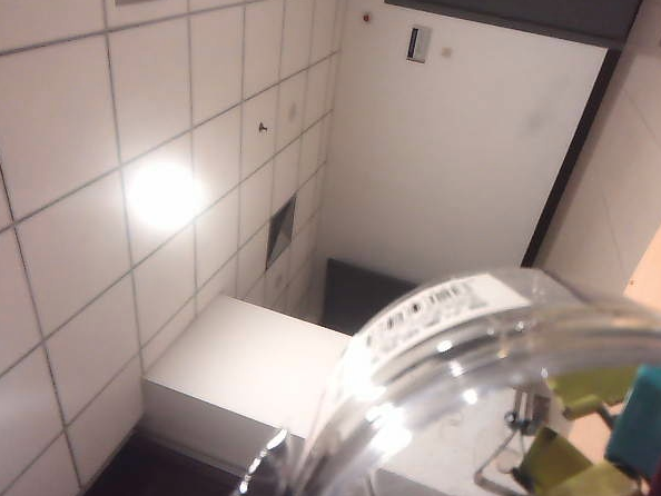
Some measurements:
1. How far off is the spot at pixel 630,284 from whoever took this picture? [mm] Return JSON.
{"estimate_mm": 558}
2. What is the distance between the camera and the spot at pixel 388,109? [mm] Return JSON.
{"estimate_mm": 2978}
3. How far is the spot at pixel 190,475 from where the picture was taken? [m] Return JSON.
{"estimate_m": 2.228}
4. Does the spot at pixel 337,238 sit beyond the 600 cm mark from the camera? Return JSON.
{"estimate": false}
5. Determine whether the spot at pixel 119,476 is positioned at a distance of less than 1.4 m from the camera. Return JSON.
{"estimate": false}
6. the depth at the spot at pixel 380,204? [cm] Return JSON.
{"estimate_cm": 329.1}
